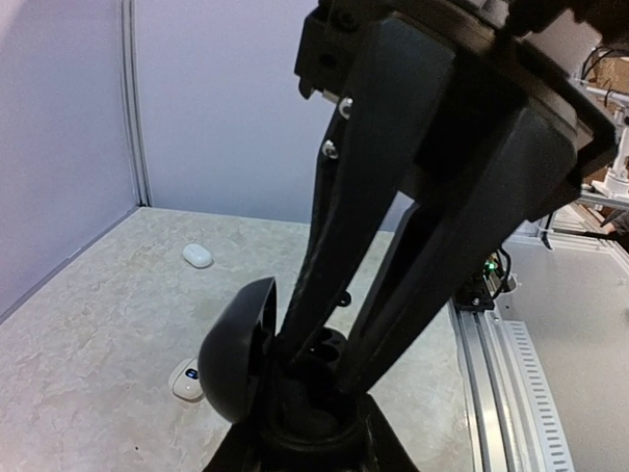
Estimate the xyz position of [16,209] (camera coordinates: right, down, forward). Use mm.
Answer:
(-533, -44, 476)

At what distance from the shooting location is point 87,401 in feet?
1.103

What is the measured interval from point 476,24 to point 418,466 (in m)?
0.375

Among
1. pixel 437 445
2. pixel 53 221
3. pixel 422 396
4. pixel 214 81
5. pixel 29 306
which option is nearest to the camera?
pixel 437 445

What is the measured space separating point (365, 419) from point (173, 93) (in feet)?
2.766

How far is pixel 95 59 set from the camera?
1.995ft

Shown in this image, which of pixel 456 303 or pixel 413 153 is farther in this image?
pixel 456 303

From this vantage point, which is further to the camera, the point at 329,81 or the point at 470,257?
the point at 329,81

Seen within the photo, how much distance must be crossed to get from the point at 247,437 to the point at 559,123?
0.332ft

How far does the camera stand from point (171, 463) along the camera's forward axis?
0.955 ft

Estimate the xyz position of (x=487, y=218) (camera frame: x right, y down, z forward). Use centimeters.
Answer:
(3.6, -0.3, 6.8)

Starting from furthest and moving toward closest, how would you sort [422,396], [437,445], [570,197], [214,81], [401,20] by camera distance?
[214,81], [422,396], [437,445], [570,197], [401,20]

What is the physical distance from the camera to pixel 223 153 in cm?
79.5

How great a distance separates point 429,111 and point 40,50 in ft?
2.396

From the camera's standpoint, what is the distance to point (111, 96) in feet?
2.283

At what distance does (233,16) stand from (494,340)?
78.2cm

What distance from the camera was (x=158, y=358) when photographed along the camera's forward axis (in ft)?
1.367

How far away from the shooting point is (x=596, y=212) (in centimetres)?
92.1

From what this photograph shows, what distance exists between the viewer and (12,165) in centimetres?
45.6

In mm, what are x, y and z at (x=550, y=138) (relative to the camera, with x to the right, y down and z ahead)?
(53, -21, 65)

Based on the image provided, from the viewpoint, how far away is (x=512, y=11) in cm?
6.8

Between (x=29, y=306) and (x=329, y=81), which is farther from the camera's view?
(x=29, y=306)

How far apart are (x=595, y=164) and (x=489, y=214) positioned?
0.056 metres
